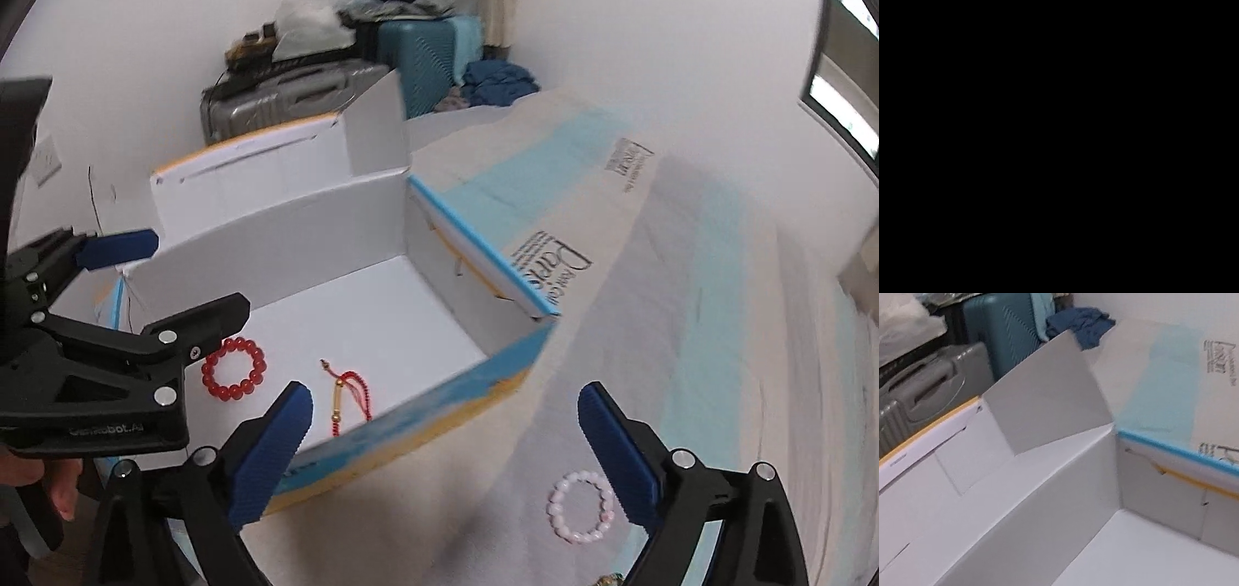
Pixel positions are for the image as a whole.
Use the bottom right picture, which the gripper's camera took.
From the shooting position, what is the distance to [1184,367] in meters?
0.81

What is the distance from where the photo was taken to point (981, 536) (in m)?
0.23

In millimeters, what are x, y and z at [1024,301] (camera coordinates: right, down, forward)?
(-119, -422, 894)

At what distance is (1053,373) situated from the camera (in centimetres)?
37.5

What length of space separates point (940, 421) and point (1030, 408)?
0.473 ft

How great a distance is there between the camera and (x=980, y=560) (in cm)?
23.4

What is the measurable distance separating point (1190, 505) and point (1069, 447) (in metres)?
0.15

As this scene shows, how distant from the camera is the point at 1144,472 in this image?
1.113 feet

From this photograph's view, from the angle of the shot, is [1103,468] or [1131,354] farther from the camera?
[1131,354]

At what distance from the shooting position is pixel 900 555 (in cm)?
37.7

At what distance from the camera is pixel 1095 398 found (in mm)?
346

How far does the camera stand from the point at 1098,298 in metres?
1.10

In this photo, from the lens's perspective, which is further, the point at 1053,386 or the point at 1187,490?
the point at 1053,386

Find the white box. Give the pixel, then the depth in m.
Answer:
(1069, 539), 0.324 m

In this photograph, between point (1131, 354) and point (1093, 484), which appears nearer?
point (1093, 484)

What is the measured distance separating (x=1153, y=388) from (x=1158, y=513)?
43.1cm

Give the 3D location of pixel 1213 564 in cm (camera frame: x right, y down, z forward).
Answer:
(17.0, 13.4, 29.5)

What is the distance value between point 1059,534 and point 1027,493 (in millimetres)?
71
